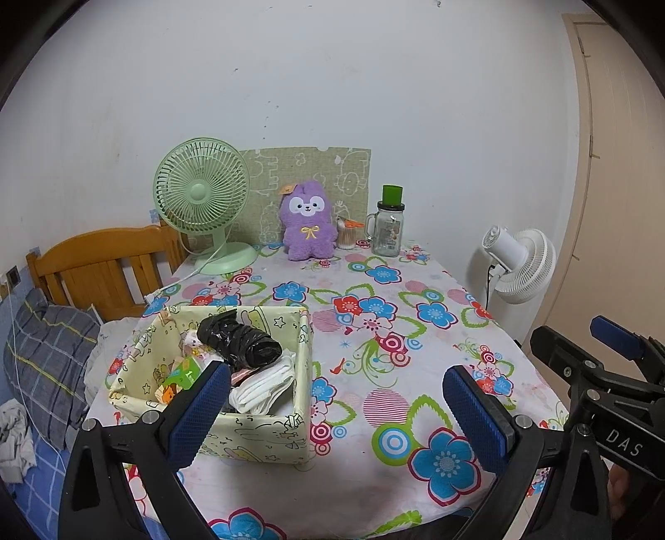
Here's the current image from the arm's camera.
The depth of the green desk fan at <204, 200> exceeds that of the fabric storage box at <266, 436> by 10.4 inches.
In this image, the depth of the green lid at <392, 195> is roughly 23.6 inches.
The depth offset of the purple plush toy at <308, 224> relative to the floral tablecloth at <416, 332> is 8.3 inches.
As the crow flies, the purple plush toy at <308, 224> to the green lid at <392, 195> is 8.8 inches.
Of the spot at <216, 213> and the spot at <403, 168>, the one with the larger depth is the spot at <403, 168>.
The camera is separated from the spot at <455, 88> by 21.8 inches.
